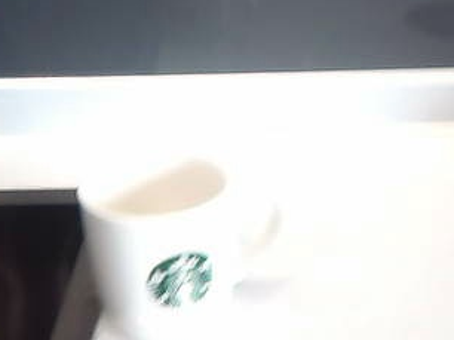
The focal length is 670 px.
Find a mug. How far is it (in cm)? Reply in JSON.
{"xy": [168, 244], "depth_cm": 35.4}
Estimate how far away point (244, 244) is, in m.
0.482
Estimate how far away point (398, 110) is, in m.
0.644
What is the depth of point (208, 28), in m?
0.615
